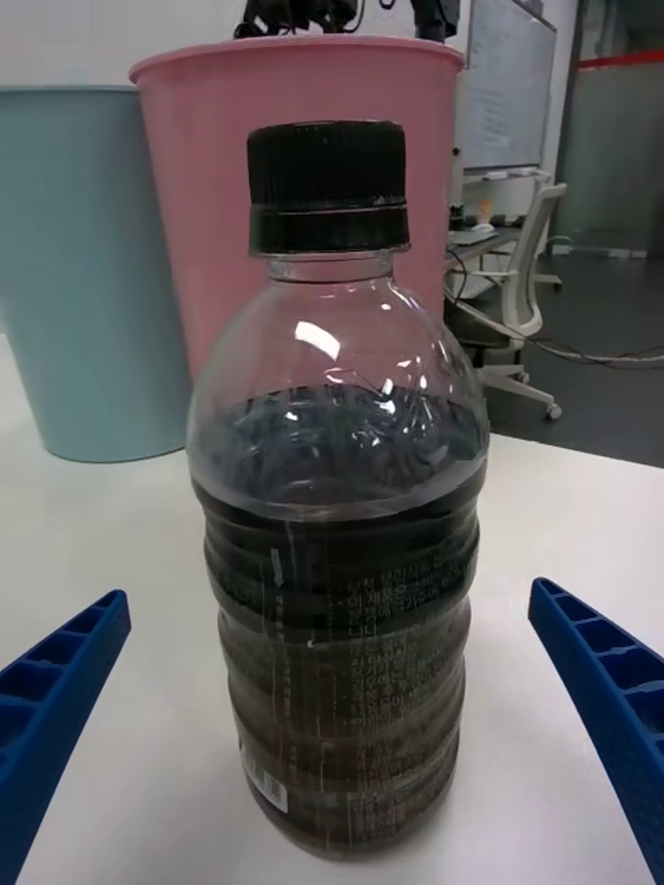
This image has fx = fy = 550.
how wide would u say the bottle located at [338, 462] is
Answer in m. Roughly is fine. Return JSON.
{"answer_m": 0.06}
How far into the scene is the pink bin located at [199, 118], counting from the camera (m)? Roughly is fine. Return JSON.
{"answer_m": 0.22}
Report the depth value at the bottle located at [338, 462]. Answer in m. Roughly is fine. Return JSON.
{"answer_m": 0.10}
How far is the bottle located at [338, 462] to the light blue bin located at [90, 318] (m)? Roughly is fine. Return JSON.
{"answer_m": 0.29}
